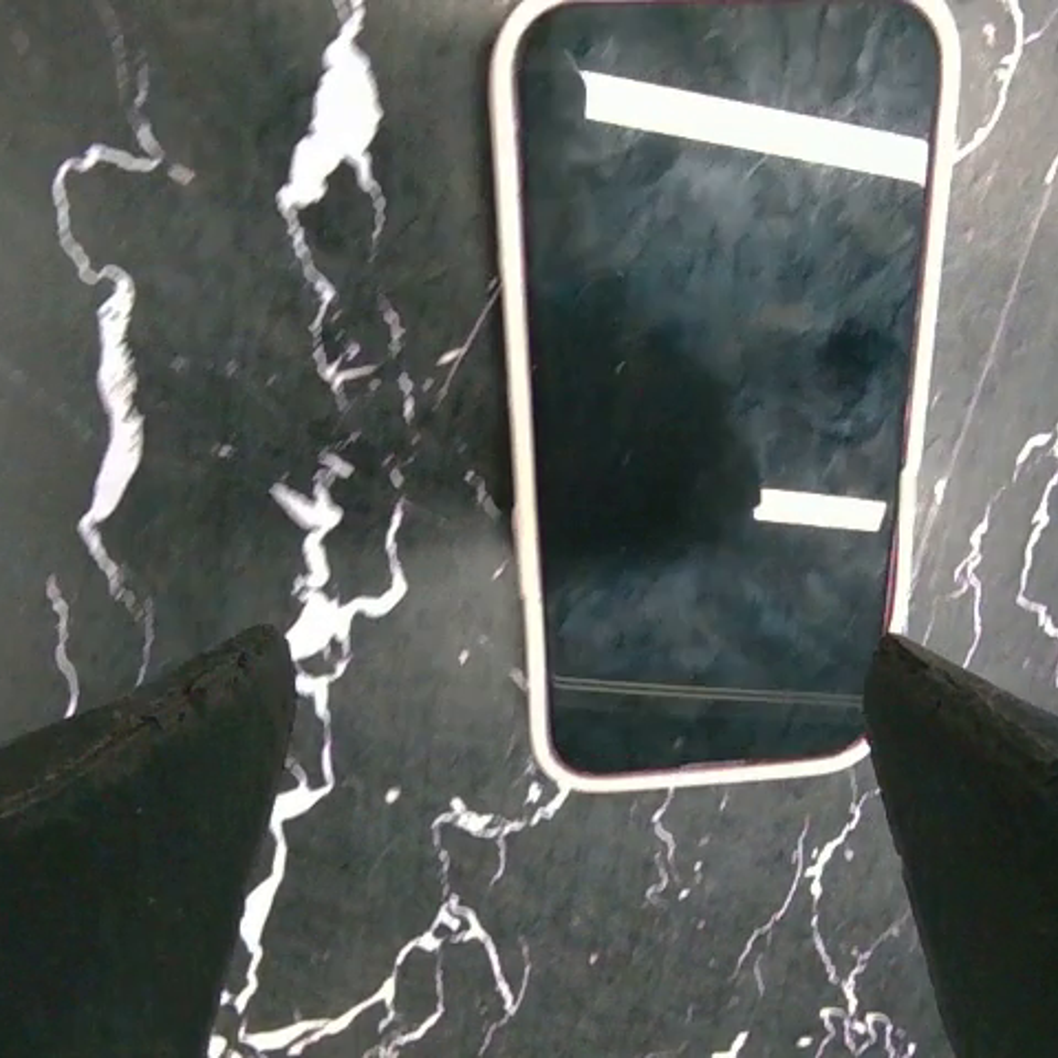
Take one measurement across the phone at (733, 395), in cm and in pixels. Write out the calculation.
True size ≈ 7.5 cm
Opposite edges: (510, 395), (924, 395)
Size in the image = 924 - 510 = 414 px
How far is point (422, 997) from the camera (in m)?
0.239
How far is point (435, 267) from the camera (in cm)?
16.9
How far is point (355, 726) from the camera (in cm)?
20.6
